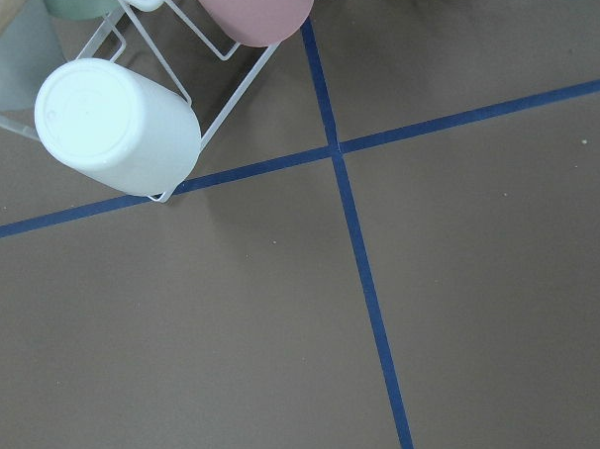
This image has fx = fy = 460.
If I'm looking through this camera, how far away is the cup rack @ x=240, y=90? 38.6 centimetres
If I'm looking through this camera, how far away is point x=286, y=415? 38.0 centimetres
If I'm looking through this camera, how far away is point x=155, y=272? 38.9 centimetres
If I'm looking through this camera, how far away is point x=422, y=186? 37.9 centimetres
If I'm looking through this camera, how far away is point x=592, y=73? 37.3 centimetres
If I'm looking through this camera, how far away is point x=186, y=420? 38.4 centimetres
